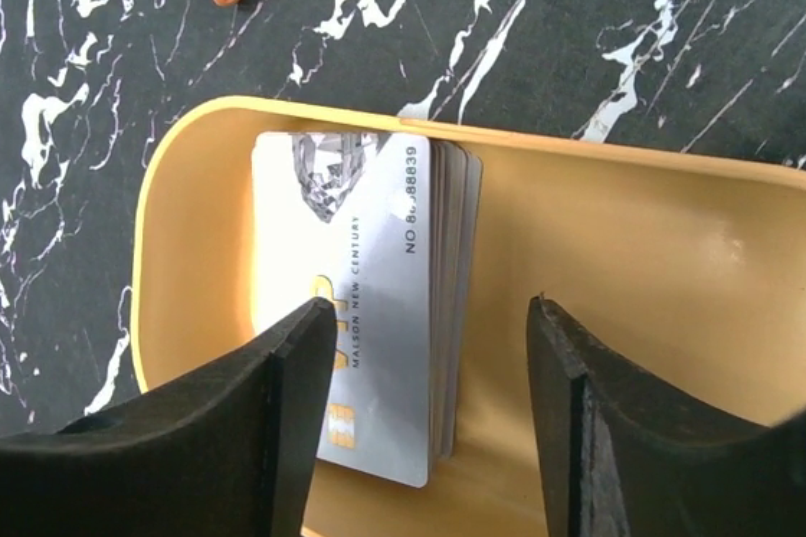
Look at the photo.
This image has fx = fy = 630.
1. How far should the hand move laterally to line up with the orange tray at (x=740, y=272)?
right: 6.9 cm
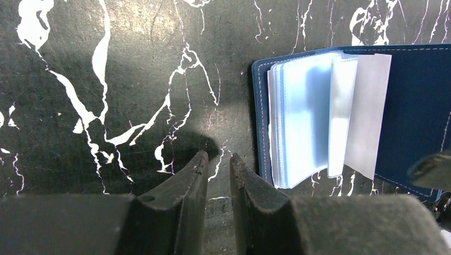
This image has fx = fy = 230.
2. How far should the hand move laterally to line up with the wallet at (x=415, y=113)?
right: 12.3 cm
